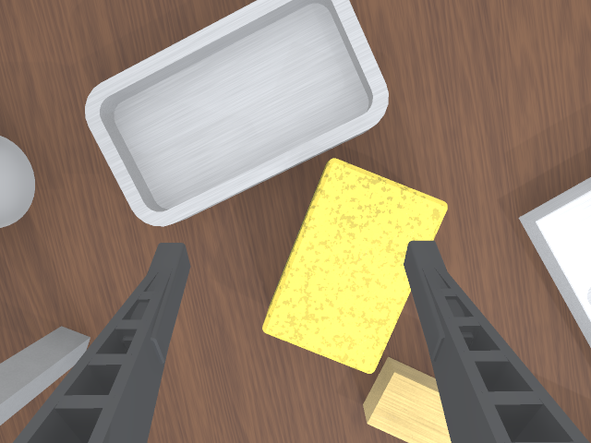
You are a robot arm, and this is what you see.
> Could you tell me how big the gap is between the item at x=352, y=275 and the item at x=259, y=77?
5 millimetres
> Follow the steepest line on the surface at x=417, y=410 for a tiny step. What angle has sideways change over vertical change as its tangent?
90°
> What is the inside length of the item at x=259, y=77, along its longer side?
118 millimetres
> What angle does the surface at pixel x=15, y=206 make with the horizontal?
84°
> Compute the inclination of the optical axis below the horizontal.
83°
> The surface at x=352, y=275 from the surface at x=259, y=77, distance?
105 millimetres
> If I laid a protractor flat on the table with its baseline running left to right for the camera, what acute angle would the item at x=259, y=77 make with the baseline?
26°
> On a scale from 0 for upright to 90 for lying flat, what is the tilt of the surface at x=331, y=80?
90°
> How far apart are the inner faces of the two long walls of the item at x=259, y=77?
59 millimetres
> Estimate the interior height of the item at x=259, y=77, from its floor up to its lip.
13 millimetres
